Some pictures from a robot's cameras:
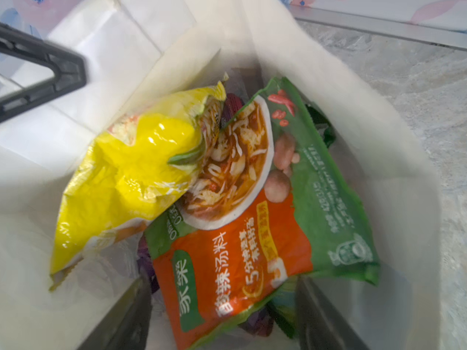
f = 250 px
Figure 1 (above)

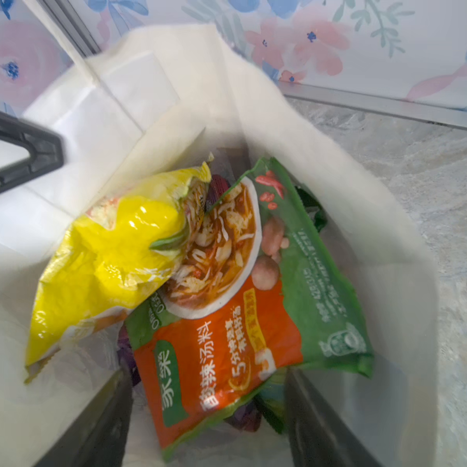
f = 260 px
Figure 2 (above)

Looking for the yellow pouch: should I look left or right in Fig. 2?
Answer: Left.
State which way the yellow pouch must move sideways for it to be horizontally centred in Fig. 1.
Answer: Right.
